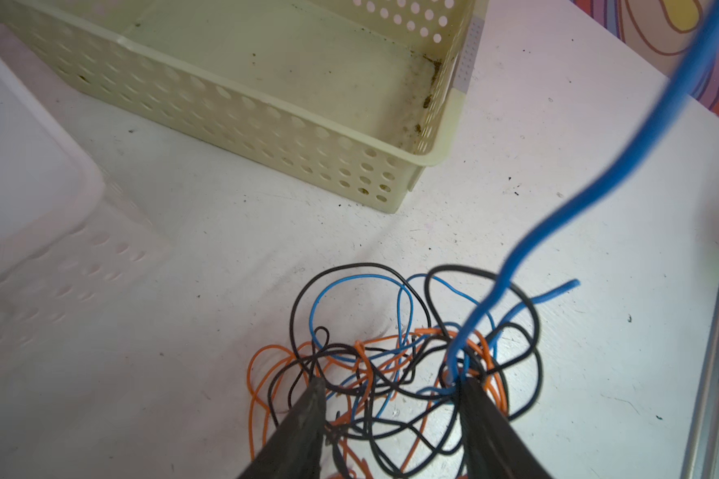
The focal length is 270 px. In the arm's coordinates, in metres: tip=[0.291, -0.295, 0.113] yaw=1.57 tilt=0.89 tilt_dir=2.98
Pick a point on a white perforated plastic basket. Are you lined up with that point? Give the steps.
White perforated plastic basket: at (324, 87)
Spot straight below the gripper: (362, 383)
Offset right in the image ≈ -0.046 m
Offset up in the image ≈ 0.237 m
Image right, in the arm's axes = (cos(yaw), sin(yaw)) = (cos(1.57), sin(1.57)) = (0.001, 1.000)
Image up, in the arm's axes = (-sin(yaw), cos(yaw)) = (-1.000, 0.001)
Move = offset right · image right + offset up · image up = -0.046 · (0.001, 1.000) + 0.237 · (-1.000, 0.001) = (-0.237, -0.046) m
Goal = tip + move = (0.291, -0.295) + (-0.237, -0.046) = (0.054, -0.341) m
Length of the move = √((-0.237)² + (-0.046)²) = 0.241 m
Lined up (within 0.02 m)? 0.241 ≥ 0.02, so no
